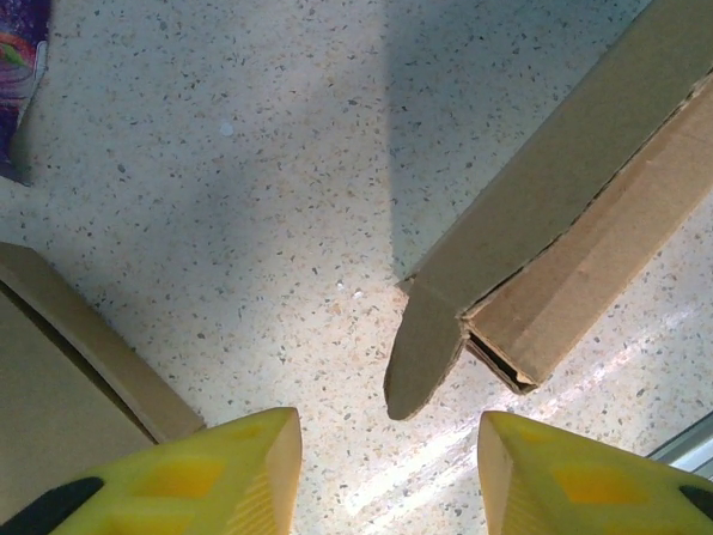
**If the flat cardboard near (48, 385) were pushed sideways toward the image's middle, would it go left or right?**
Right.

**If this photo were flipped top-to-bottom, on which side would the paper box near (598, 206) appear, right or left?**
Right.

